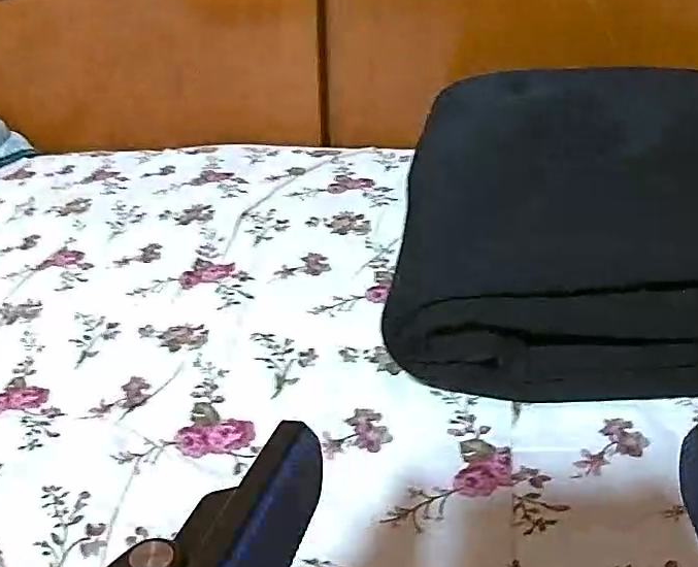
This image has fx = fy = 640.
How much further from the lens than the flowered bedspread at (102, 363) is the spot at (174, 249) (cm)?
8.1 cm
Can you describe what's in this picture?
A folded black cloth item lies on a white sheet with a floral print, with a wooden panel behind it and gripper fingers at the edge of the view.
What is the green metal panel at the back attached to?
The panel at the back isn't green metal; it is brown and looks like wood.
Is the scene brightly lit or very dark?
Brightly lit
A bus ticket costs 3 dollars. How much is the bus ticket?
3 dollars
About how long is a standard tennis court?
A standard tennis court is about 23.8 metres (78 feet) long.
